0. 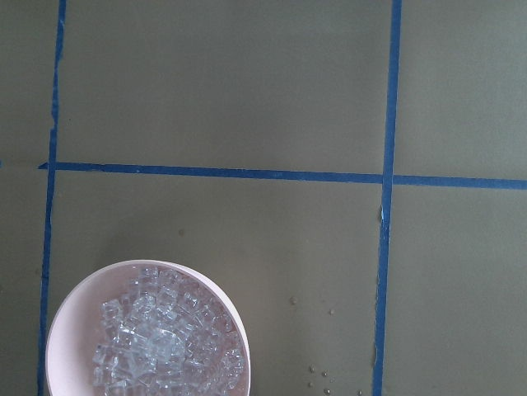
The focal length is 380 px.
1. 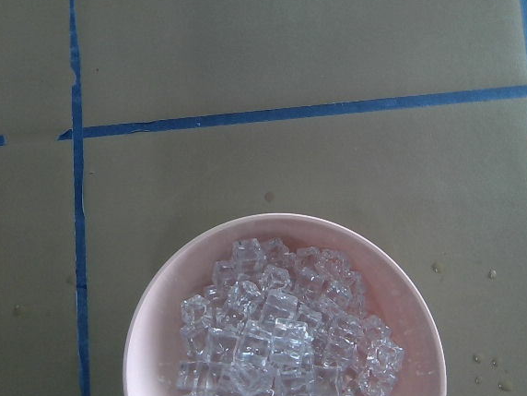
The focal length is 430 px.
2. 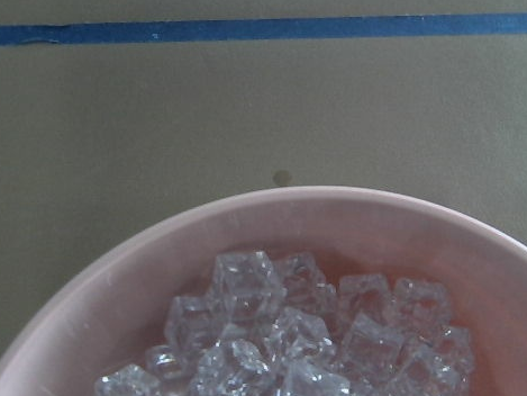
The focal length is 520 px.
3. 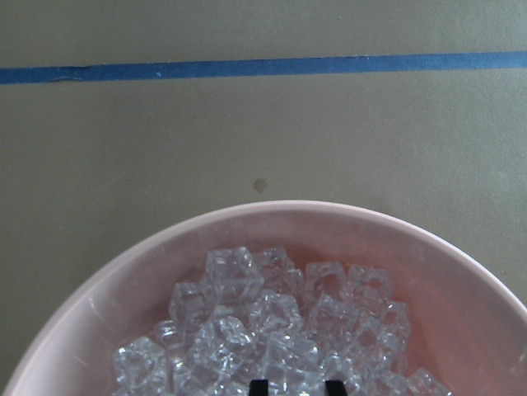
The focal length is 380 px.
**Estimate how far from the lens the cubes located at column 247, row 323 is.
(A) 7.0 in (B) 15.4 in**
A

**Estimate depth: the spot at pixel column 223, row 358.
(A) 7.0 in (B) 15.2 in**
A

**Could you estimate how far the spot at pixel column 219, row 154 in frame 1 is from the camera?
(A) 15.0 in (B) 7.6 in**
A

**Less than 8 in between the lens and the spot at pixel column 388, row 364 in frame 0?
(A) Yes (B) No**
B

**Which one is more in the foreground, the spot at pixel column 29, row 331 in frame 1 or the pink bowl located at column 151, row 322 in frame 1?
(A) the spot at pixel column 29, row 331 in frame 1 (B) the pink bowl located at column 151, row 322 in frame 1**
B

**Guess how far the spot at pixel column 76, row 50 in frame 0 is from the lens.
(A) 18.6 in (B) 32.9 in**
A

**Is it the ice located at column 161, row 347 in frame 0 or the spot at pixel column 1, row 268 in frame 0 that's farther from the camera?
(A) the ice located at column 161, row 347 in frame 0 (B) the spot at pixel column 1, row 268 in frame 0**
B

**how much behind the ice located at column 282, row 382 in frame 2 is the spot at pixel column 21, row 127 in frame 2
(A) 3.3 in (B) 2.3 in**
B

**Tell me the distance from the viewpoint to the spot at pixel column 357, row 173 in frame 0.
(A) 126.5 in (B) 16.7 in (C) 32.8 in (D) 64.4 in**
B

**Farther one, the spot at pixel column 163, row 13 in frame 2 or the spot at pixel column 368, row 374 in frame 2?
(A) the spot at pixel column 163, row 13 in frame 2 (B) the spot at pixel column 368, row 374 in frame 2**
A

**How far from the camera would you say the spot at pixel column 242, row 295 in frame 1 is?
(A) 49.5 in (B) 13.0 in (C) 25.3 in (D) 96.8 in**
B

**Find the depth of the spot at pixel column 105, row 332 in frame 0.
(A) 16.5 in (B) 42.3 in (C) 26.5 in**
A

